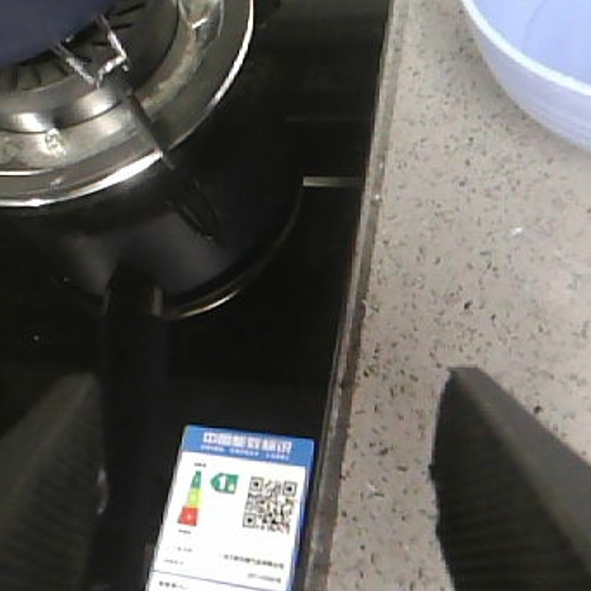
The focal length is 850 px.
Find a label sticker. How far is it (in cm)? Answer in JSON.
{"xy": [227, 545], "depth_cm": 26.6}
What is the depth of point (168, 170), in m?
0.356
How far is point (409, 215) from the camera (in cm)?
32.1
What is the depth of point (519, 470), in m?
0.086
